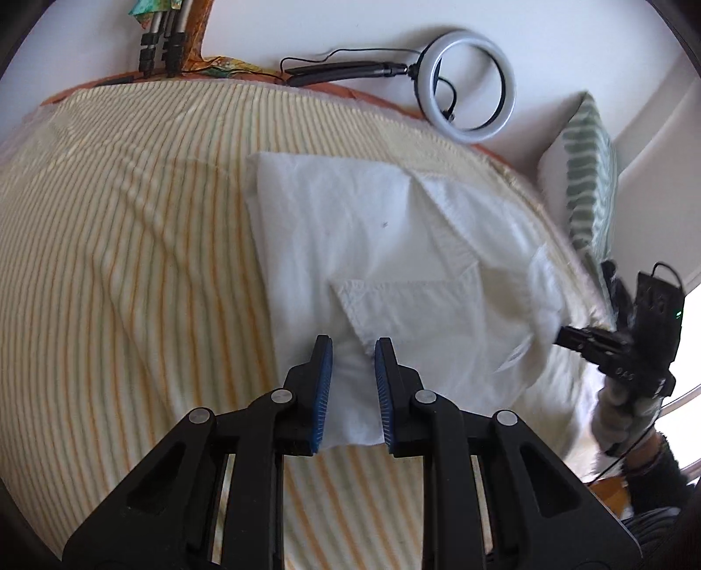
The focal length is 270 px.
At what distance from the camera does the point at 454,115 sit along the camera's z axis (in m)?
0.481

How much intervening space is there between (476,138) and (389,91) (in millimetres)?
207

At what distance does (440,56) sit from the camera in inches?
13.44

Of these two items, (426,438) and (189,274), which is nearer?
(426,438)

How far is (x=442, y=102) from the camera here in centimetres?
45.6

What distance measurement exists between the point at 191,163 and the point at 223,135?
0.052m

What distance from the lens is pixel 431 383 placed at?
0.128m

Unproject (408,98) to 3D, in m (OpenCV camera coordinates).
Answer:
(0.118, -0.359, 0.452)

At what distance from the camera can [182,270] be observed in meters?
0.133

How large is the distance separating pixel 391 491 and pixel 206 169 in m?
0.249

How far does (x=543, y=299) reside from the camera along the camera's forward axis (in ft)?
0.588

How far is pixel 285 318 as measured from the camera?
118 mm

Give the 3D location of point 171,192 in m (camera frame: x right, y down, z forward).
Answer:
(-0.127, -0.059, 0.154)

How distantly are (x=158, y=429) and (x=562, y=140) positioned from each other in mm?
984

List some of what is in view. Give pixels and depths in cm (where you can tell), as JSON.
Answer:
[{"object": "green-striped pillow", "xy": [587, 176]}, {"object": "white garment", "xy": [394, 245], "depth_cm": 16.4}, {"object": "striped bedsheet", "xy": [132, 241], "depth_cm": 12.5}]

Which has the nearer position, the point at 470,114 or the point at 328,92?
the point at 328,92

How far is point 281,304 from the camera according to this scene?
4.71 inches

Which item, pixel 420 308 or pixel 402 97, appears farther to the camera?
pixel 402 97
